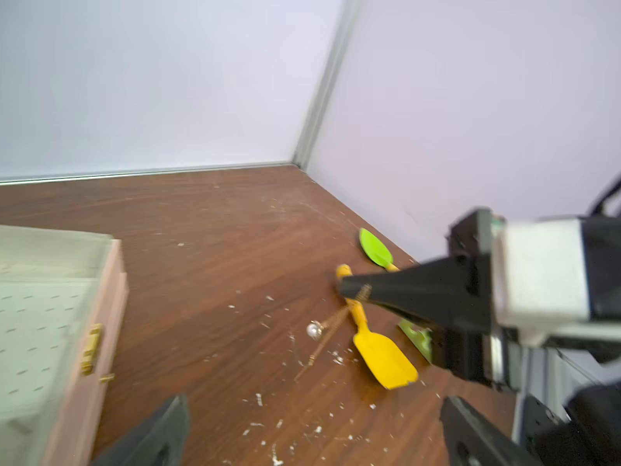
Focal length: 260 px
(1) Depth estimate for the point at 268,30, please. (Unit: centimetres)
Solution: Estimated at 55.0 centimetres.
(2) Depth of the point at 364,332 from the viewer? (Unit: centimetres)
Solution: Somewhere near 37.6 centimetres.
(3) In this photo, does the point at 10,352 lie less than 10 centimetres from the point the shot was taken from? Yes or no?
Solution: No.
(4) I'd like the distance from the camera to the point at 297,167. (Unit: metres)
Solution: 0.775 metres.
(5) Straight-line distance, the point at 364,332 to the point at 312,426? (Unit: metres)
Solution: Approximately 0.144 metres.
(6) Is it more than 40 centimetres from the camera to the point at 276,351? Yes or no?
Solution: No.
